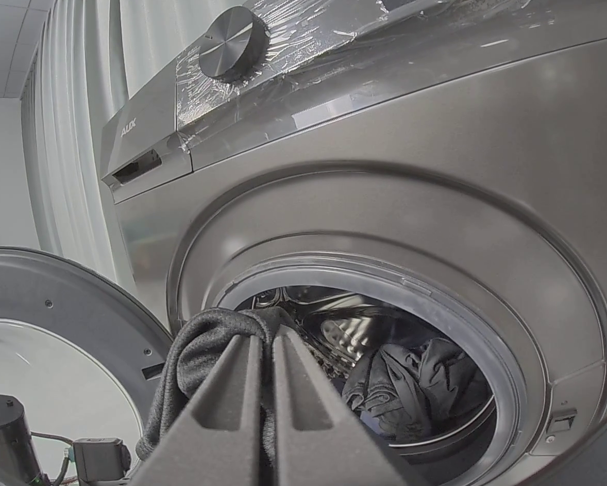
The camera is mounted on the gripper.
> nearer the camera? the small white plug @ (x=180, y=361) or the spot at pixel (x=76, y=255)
Not found.
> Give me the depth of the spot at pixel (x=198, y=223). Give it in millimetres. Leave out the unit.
256
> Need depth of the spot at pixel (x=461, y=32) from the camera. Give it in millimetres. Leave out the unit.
107
